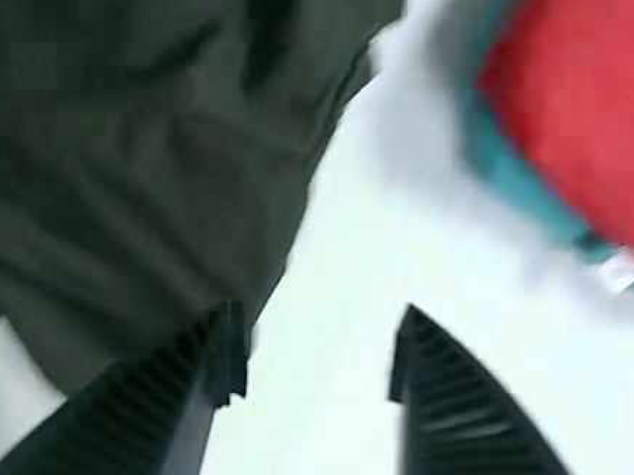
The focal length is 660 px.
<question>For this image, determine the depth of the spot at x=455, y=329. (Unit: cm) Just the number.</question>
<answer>28</answer>
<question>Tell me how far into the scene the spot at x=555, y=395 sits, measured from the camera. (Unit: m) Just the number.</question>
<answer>0.30</answer>
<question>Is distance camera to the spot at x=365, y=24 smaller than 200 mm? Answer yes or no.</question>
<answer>no</answer>
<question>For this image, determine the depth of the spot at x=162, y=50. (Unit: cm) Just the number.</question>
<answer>23</answer>
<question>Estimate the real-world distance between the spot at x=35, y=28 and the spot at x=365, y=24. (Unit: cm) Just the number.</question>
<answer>12</answer>
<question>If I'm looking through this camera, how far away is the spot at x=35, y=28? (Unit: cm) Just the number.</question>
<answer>22</answer>
